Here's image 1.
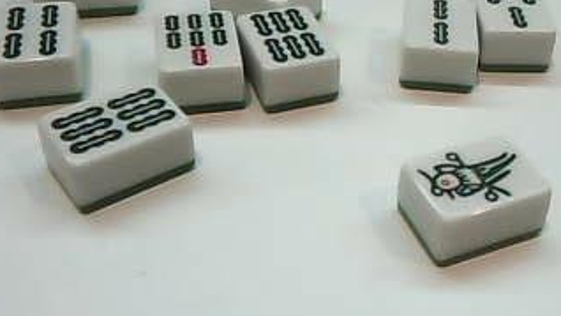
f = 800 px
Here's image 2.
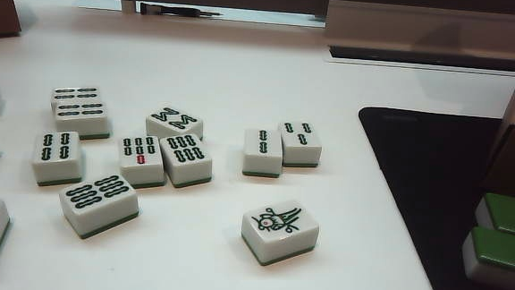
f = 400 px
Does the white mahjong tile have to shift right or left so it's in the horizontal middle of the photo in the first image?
Left
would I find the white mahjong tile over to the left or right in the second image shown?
Left
